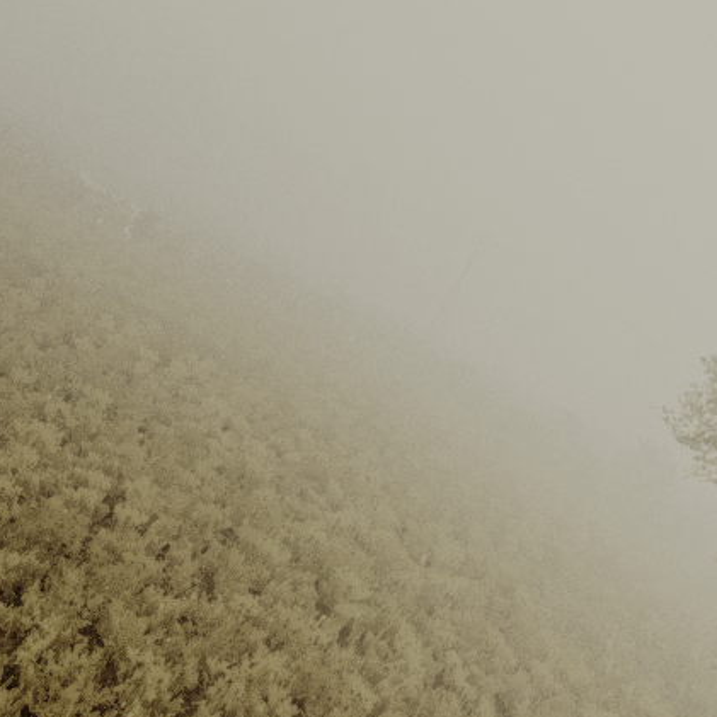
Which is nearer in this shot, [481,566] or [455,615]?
[455,615]

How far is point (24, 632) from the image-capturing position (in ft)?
19.3

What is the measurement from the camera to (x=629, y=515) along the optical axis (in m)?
25.4

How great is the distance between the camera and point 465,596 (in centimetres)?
1033

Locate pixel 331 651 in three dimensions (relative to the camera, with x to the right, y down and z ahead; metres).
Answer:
(-0.31, 3.45, 6.73)

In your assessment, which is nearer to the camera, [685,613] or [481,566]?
[481,566]

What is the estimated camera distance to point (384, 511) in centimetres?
1201

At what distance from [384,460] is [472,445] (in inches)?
332

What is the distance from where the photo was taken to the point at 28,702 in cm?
491

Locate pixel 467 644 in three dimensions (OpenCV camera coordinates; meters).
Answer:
(1.83, 4.72, 9.36)

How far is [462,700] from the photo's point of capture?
8368 mm

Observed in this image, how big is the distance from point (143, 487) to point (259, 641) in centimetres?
273

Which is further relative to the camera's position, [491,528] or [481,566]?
[491,528]

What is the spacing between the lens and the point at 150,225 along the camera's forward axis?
27.4 meters

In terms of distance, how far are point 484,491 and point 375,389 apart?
21.4 feet

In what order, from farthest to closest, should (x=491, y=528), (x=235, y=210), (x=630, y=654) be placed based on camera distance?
1. (x=235, y=210)
2. (x=491, y=528)
3. (x=630, y=654)

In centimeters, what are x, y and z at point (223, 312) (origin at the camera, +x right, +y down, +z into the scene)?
(-520, -184, 2130)

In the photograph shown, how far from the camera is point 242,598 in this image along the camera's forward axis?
7.31 metres

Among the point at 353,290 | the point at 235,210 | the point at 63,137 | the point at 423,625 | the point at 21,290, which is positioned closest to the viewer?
the point at 423,625

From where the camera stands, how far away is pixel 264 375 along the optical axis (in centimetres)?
1623
